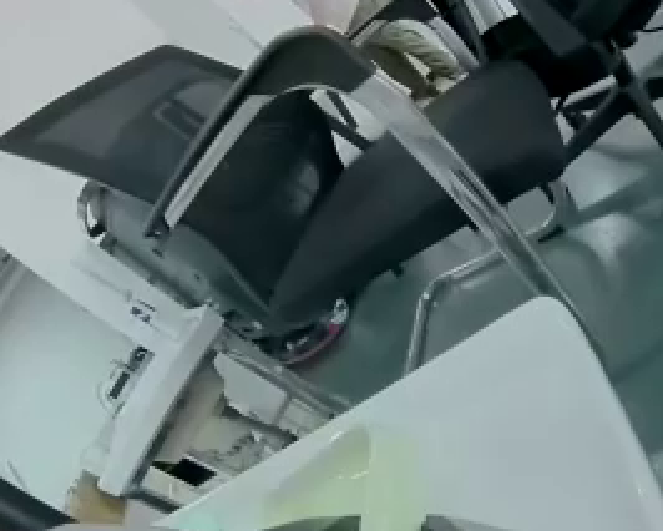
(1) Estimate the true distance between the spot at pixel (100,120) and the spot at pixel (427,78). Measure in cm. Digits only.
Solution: 221.3
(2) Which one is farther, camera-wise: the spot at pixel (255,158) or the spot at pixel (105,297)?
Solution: spot at pixel (105,297)
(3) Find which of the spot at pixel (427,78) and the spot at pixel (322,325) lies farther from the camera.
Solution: spot at pixel (427,78)
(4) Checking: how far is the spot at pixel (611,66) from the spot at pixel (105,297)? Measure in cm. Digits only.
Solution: 181.2
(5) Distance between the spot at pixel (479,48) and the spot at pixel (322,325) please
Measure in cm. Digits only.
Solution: 98.1
